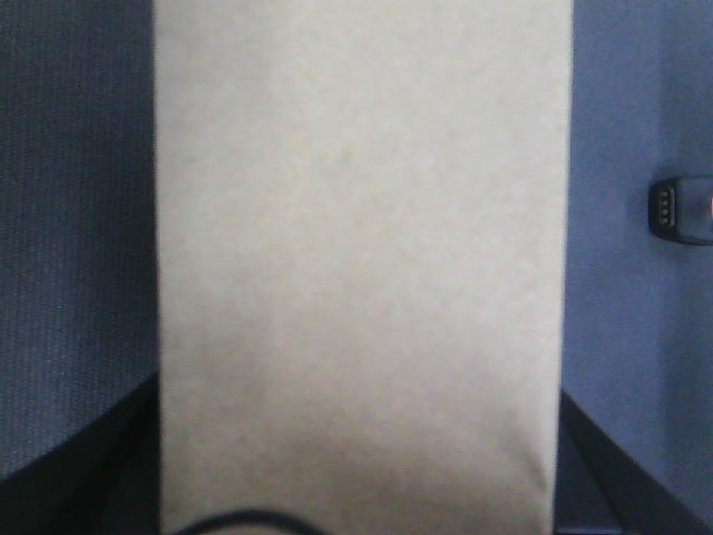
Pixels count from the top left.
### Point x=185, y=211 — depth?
7.5 centimetres.

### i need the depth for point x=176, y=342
7.5 centimetres.

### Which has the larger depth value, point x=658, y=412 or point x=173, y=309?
Point x=658, y=412.

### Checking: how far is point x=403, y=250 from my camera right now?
7.1 centimetres.

